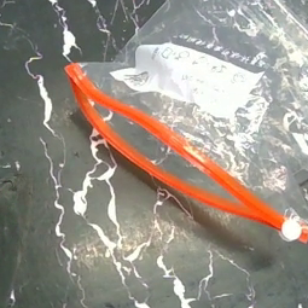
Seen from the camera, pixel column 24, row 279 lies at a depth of 17.1 inches.
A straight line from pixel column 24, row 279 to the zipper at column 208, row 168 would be 6.9 inches long.
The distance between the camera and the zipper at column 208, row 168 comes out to 15.5 inches.
